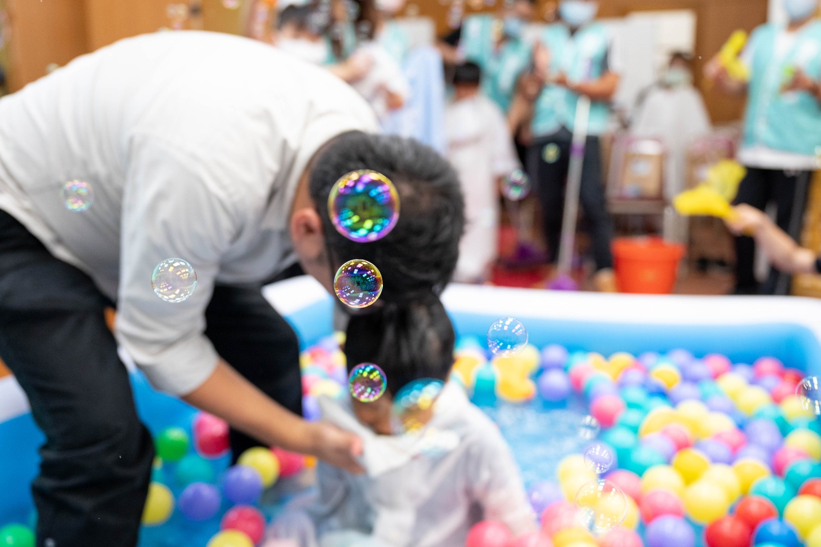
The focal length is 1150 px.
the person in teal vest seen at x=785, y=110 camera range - 451.7 cm
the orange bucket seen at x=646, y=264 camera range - 455.6 cm
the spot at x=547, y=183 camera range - 522.6 cm
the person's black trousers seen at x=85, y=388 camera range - 225.6 cm
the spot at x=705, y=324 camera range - 344.0 cm
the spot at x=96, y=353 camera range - 228.8 cm
